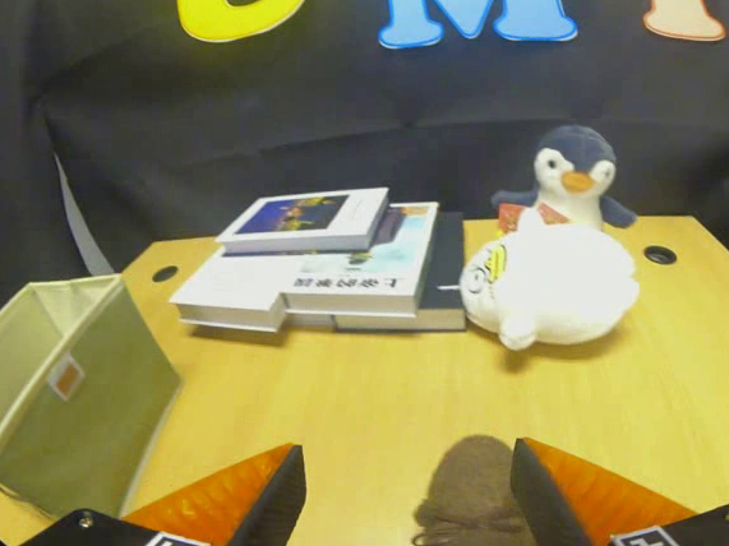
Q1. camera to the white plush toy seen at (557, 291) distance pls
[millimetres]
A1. 376

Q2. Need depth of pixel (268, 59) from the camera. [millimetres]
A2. 688

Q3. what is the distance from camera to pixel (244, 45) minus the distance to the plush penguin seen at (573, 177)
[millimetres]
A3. 247

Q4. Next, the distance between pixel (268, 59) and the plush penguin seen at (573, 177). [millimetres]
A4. 606

